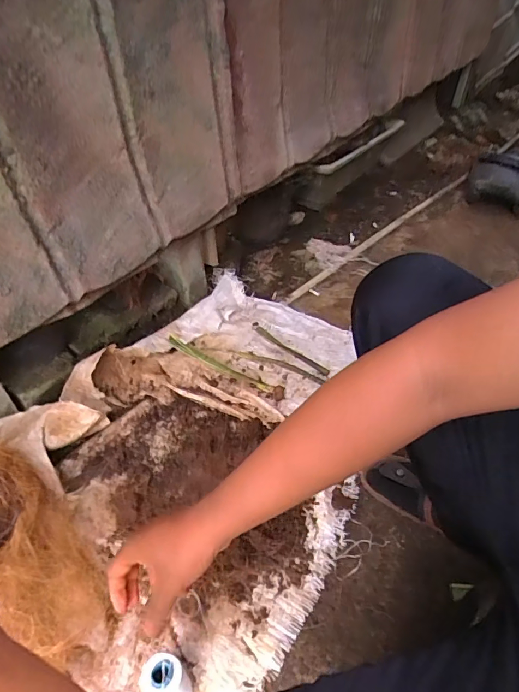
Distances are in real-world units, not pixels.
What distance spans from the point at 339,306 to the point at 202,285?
350 millimetres

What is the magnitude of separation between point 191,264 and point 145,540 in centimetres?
72.0

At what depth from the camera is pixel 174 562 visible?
39.2 centimetres

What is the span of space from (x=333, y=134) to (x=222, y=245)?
40.1 cm

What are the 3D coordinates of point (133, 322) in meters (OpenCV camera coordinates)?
(-0.290, -0.050, 1.009)

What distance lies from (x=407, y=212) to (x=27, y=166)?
1.117m

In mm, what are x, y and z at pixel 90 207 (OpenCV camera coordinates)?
(-258, -208, 687)

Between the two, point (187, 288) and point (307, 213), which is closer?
point (187, 288)

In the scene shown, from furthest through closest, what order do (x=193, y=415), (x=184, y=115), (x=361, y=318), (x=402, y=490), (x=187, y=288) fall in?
(x=187, y=288) > (x=193, y=415) > (x=184, y=115) > (x=402, y=490) > (x=361, y=318)

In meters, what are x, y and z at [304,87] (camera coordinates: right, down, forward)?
(0.102, -0.565, 0.994)

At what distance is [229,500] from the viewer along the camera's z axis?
38.6cm

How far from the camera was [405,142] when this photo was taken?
4.883 ft

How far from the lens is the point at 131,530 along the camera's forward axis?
2.187 ft

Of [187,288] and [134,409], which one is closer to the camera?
[134,409]

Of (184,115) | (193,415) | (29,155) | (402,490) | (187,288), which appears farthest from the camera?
(187,288)

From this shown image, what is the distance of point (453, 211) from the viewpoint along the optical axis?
4.498ft

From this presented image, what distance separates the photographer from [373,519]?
690 mm

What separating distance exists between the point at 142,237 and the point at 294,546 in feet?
1.905

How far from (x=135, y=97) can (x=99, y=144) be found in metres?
0.094

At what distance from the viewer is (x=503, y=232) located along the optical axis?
124.9 centimetres

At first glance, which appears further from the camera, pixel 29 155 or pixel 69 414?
pixel 69 414

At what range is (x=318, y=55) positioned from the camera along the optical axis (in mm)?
947

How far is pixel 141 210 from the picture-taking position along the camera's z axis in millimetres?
751
